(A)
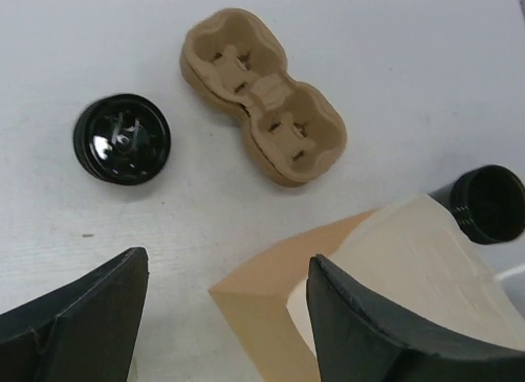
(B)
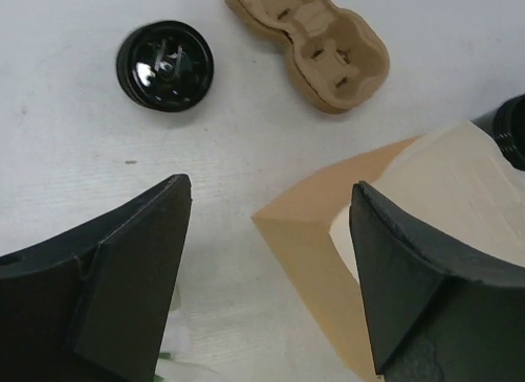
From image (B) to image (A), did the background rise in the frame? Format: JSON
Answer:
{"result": "no"}
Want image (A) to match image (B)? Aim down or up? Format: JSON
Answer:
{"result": "down"}
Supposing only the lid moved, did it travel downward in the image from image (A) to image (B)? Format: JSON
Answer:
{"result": "no"}
